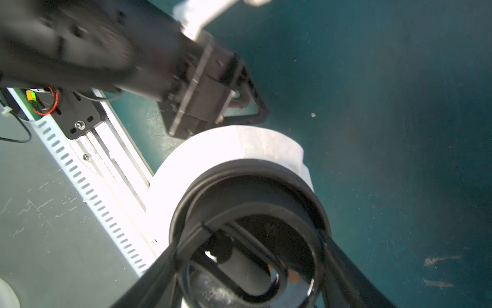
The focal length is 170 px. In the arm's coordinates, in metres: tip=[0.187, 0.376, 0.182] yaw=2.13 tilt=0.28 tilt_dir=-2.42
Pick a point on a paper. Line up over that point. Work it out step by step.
Paper: pixel (226, 149)
Where the gripper would land: (251, 161)
Gap right in the image ≈ -0.012 m
Gap up in the image ≈ 0.050 m
Image right, in the arm's axes = (cos(yaw), sin(yaw)) = (cos(2.13), sin(2.13)) = (-0.531, 0.848)
Image up, in the arm's axes = (-sin(yaw), cos(yaw)) = (-0.848, -0.531)
Move = gap right * image right + gap up * image up = -0.012 * (-0.531, 0.848) + 0.050 * (-0.848, -0.531) = (-0.036, -0.037) m
New position = tip + move = (0.187, 0.376) + (-0.036, -0.037) = (0.151, 0.339) m
Distance to move = sqrt((-0.036)^2 + (-0.037)^2) = 0.052 m
Lined up before the move (within 0.02 m)? 0.052 >= 0.02, so no
